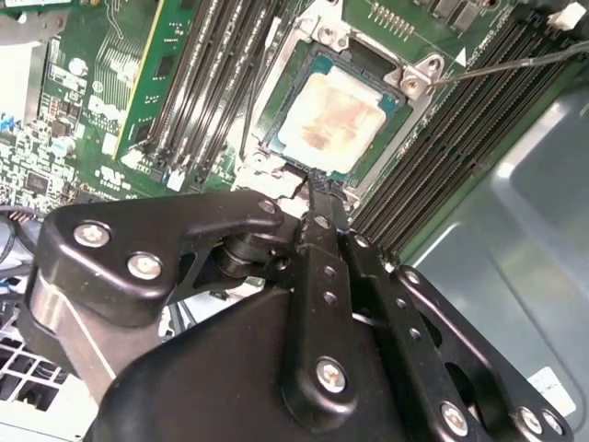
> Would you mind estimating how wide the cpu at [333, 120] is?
approx. 4.2 centimeters
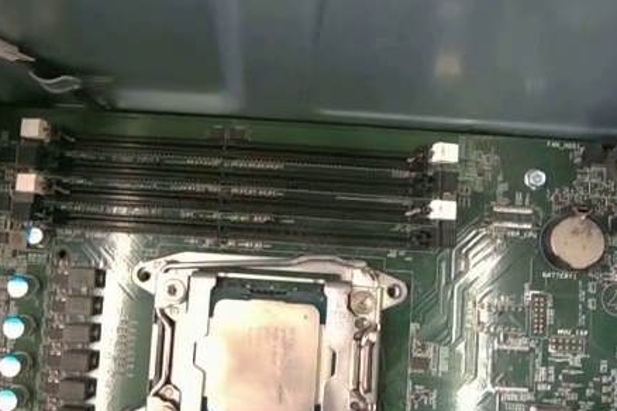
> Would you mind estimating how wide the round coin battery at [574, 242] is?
approx. 2.3 centimeters
